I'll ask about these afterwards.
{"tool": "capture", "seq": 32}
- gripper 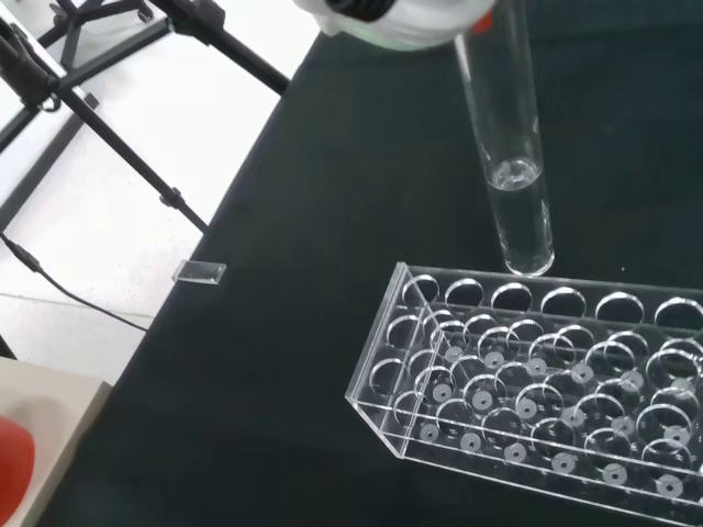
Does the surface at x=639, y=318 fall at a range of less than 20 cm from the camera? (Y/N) N
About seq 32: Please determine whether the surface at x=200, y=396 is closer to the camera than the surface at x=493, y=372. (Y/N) N
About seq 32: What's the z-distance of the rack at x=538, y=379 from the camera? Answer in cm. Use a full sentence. The rack at x=538, y=379 sits 36 cm from the camera.
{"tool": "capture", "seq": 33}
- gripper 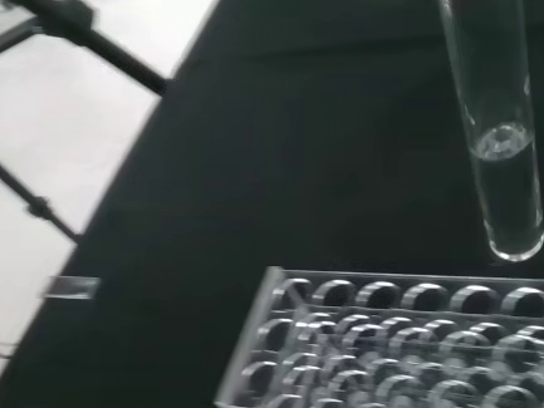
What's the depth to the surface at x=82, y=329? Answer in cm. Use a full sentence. The camera is separated from the surface at x=82, y=329 by 54 cm.
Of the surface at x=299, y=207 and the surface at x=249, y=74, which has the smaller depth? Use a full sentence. Of the surface at x=299, y=207 and the surface at x=249, y=74, the one in front from the camera's view is the surface at x=299, y=207.
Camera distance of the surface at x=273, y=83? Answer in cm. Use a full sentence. The surface at x=273, y=83 has a depth from the camera of 64 cm.
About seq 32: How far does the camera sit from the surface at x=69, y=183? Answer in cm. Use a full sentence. The camera sees the surface at x=69, y=183 at a depth of 198 cm.
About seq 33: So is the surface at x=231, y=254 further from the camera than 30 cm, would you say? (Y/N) Y
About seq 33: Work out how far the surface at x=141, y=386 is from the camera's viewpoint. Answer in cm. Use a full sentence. The distance from the camera to the surface at x=141, y=386 is 48 cm.
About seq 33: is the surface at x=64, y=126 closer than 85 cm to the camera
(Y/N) N
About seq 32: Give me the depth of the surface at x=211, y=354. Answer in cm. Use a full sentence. The surface at x=211, y=354 is at a depth of 47 cm.
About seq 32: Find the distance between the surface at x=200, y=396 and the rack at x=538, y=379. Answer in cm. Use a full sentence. The surface at x=200, y=396 and the rack at x=538, y=379 are 22 cm apart.
